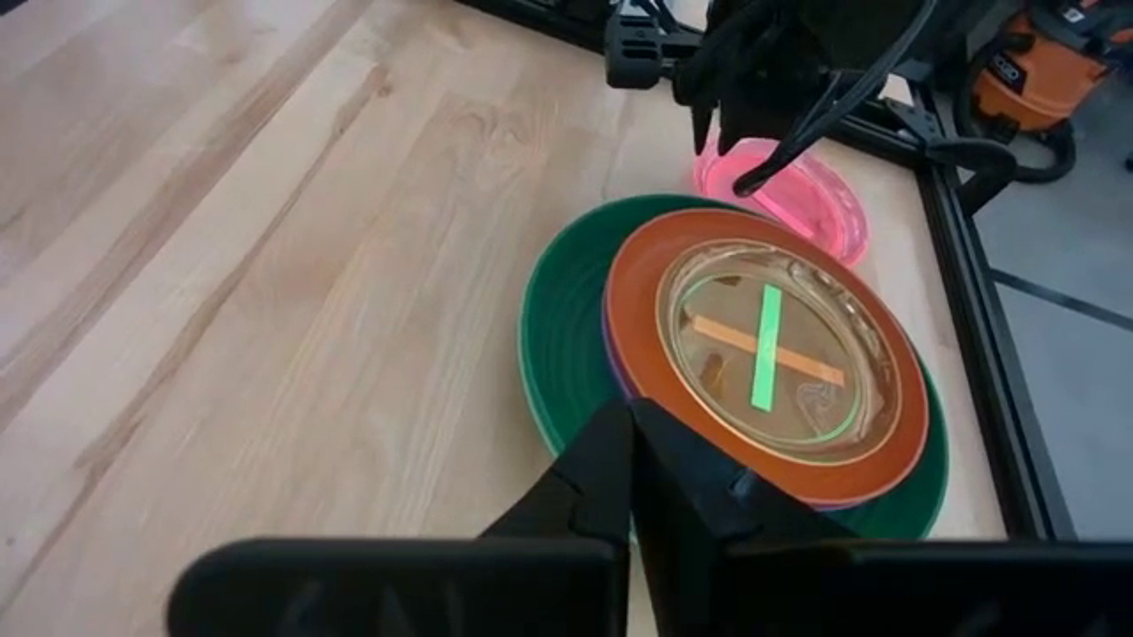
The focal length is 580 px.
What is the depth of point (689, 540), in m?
0.068
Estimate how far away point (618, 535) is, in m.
0.059
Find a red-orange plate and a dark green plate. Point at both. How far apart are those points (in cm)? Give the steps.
Red-orange plate: pixel (827, 480), depth ≈ 28.3 cm
Dark green plate: pixel (563, 365), depth ≈ 29.5 cm
Gap in the image plane ≈ 14.2 cm
Depth gap = 29.5 − 28.3 = 1.2 cm
Total distance = √(gap in the image plane² + depth gap²) = √(14.2² + 1.2²) = 14.3 cm
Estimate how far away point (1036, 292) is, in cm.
191.0
